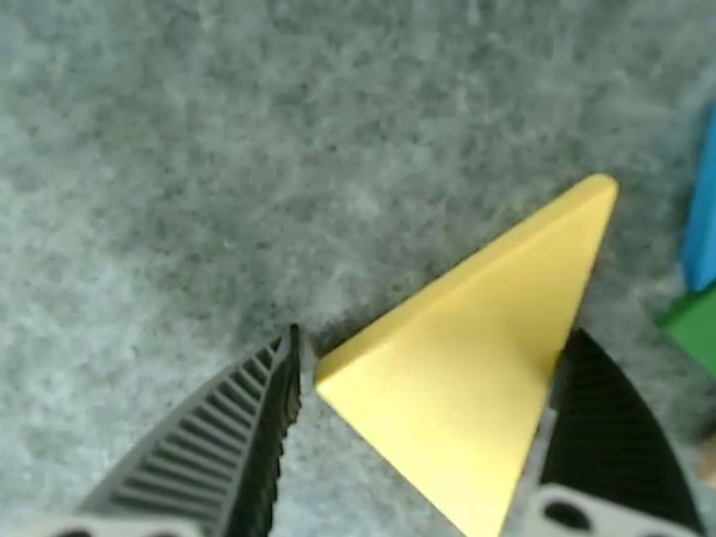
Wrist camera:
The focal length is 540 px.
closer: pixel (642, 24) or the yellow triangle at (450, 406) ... Pixel (642, 24)
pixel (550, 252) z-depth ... 9.8 cm
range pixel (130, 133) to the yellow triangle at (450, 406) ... 8.1 cm
